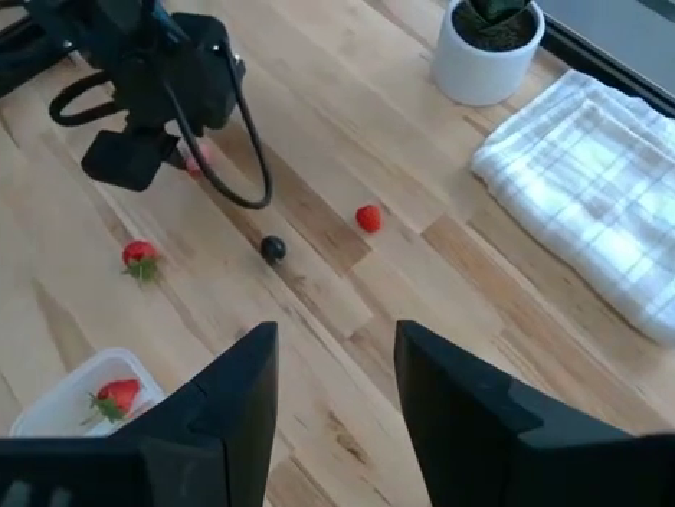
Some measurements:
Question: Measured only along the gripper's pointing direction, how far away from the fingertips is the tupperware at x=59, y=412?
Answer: Roughly 23.5 centimeters ahead of the tips.

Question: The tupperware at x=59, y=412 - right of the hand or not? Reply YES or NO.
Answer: NO

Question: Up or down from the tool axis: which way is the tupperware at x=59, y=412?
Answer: It's down in the gripper's frame.

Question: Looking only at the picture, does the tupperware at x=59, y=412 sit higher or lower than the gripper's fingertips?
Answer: In the picture, the tupperware at x=59, y=412 appears lower than the gripper's fingertips.

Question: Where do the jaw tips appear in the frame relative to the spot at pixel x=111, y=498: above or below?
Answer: The jaw tips appear above the spot at pixel x=111, y=498 in the frame.

